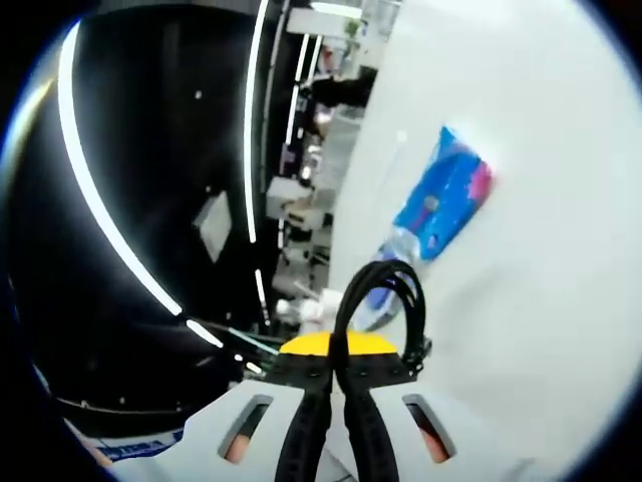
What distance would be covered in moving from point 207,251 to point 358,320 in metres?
3.491

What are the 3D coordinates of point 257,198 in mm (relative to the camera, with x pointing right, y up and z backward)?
(-1716, 839, -4589)

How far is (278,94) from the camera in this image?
15.603 feet

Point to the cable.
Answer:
(350,305)

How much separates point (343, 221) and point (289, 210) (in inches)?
115.33

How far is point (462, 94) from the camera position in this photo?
17.2 cm

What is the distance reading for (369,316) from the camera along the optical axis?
0.334 meters

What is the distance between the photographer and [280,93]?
478.2cm

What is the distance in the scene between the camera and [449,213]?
183 millimetres

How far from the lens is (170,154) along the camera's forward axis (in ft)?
6.603

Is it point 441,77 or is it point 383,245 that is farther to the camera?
point 383,245

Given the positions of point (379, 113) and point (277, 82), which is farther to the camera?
point (277, 82)

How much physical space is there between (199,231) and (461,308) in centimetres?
343.0

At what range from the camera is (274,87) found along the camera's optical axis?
14.706ft

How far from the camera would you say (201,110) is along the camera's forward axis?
2.269 m

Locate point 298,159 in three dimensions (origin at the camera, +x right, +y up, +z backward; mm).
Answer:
(-630, 1402, -3719)

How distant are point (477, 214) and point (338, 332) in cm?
15.0

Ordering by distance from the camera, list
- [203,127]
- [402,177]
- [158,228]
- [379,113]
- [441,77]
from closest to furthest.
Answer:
[441,77] → [402,177] → [379,113] → [158,228] → [203,127]
